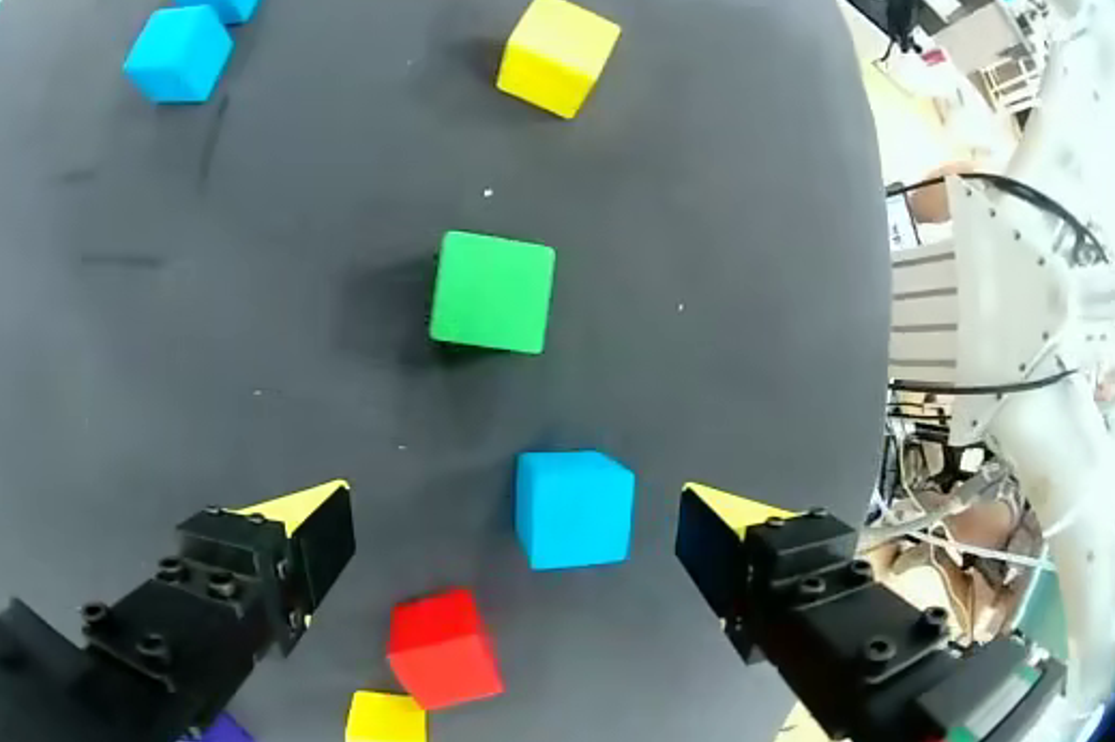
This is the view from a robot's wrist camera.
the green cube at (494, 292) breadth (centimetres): 3.1
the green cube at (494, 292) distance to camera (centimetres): 11.9
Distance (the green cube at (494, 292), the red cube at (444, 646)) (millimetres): 109
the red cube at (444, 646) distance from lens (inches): 4.4
